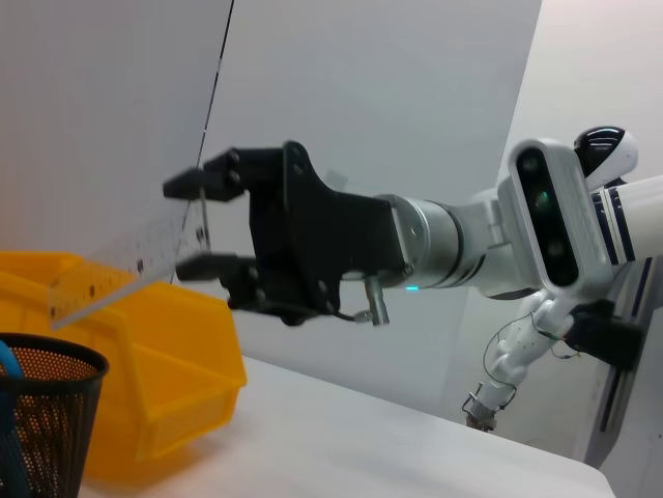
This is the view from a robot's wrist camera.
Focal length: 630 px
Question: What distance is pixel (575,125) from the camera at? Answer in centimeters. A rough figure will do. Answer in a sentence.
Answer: Looking through the camera, pixel (575,125) is about 242cm away.

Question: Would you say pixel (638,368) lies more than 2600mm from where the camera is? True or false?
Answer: False

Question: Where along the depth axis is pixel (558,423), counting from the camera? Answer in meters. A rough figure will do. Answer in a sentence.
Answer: In this image, the depth of pixel (558,423) is roughly 2.49m.

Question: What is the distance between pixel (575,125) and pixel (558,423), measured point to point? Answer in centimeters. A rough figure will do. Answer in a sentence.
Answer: Pixel (575,125) and pixel (558,423) sit about 116cm from each other.

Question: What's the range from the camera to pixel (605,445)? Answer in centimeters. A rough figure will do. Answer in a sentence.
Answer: From the viewpoint of this photo, pixel (605,445) is 201cm away.

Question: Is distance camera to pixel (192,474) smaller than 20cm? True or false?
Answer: False

